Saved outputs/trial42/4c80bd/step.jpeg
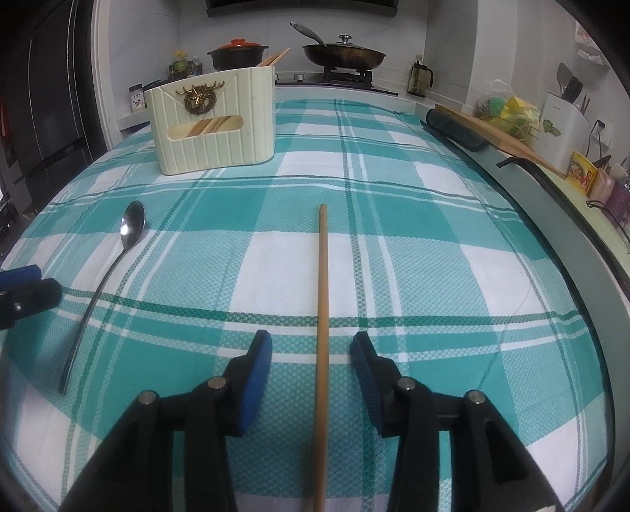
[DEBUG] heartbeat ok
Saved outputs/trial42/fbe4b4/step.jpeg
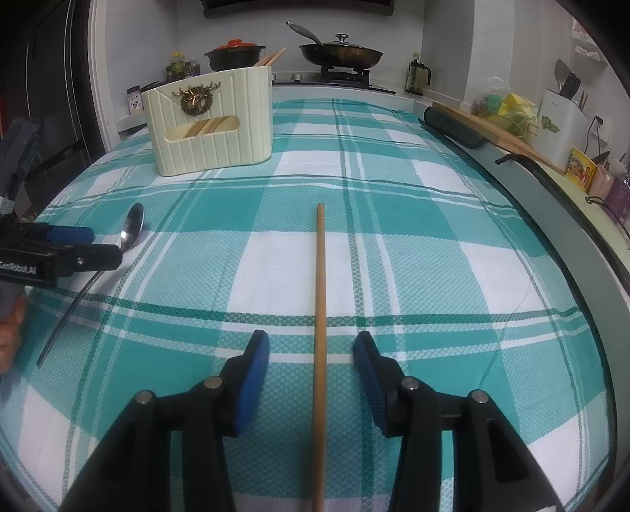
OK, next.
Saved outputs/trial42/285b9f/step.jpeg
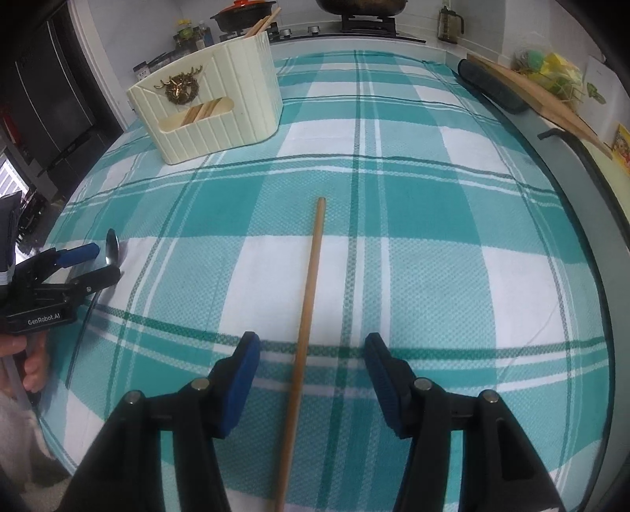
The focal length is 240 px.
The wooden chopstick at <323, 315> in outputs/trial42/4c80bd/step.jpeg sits 13.6 centimetres from the camera.
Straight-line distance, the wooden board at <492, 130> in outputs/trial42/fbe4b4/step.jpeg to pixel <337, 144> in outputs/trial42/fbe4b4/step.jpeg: 28.5 centimetres.
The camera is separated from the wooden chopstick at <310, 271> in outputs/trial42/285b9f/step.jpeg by 15.4 centimetres.
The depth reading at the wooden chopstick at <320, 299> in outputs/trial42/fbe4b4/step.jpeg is 14.3 centimetres.
